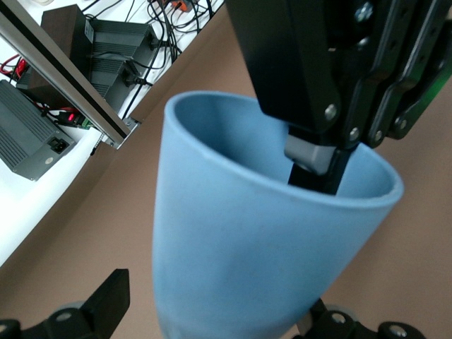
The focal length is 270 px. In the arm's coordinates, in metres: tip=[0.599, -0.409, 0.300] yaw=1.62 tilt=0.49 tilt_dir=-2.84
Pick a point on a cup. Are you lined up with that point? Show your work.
Cup: at (250, 246)
Where the gripper would land: (211, 275)
Offset right in the picture ≈ 0.030 m
Offset up in the picture ≈ 0.007 m
Picture right, in the arm's axes = (cos(yaw), sin(yaw)) = (cos(1.62), sin(1.62)) = (-0.049, 0.999)
Picture up, in the arm's axes = (-sin(yaw), cos(yaw)) = (-0.999, -0.049)
Move = offset right × picture right + offset up × picture up = 0.030 × (-0.049, 0.999) + 0.007 × (-0.999, -0.049) = (-0.008, 0.030) m
Target = tip + move = (0.599, -0.409) + (-0.008, 0.030) = (0.591, -0.379) m
Length of the move = √((-0.008)² + 0.030²) = 0.031 m
Lined up (within 0.02 m)? 0.031 ≥ 0.02, so no
